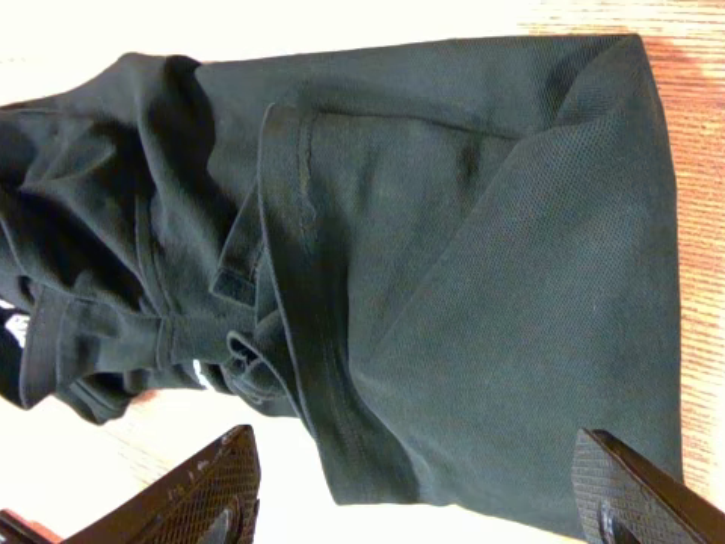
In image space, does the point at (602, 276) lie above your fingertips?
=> yes
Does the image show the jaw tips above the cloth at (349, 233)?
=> no
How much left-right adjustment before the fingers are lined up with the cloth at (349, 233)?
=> left by 29 mm
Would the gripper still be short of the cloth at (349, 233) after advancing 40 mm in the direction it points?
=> yes
